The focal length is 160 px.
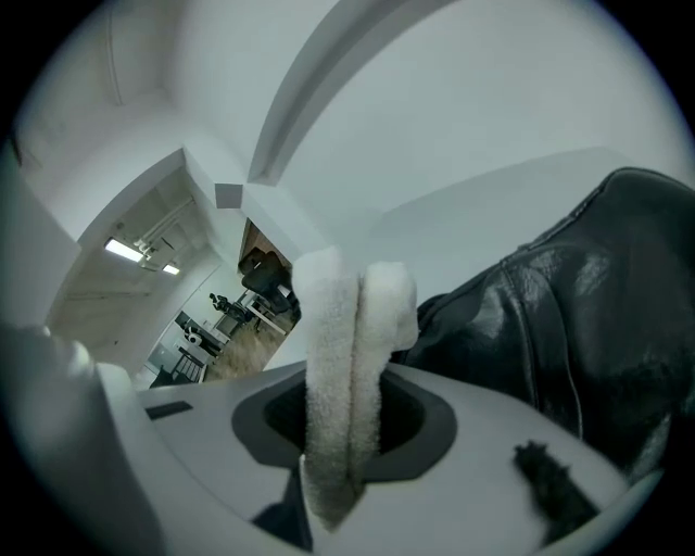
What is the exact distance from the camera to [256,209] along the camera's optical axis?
1.12 metres

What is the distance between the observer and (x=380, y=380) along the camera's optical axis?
7.6cm

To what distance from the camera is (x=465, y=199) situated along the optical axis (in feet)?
1.30

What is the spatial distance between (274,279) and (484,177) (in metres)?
1.96

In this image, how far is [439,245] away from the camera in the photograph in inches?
13.12

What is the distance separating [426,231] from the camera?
1.349 ft

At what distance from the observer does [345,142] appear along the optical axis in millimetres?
630

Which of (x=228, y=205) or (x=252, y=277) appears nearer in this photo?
(x=228, y=205)

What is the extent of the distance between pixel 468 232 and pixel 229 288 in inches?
235.09

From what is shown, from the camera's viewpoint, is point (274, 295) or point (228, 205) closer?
point (228, 205)

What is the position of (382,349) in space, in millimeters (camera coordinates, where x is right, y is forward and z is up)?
(17, 75, -35)

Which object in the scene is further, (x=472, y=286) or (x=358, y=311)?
(x=472, y=286)

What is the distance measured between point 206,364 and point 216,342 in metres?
0.76

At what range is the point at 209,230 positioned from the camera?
10.246 ft

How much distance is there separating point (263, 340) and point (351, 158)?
3.14 metres

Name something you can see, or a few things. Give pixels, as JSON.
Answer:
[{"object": "black leather backpack", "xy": [565, 316]}]

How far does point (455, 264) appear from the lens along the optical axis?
26.5cm

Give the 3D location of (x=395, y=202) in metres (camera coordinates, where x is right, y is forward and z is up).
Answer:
(0.239, 0.748, 0.371)
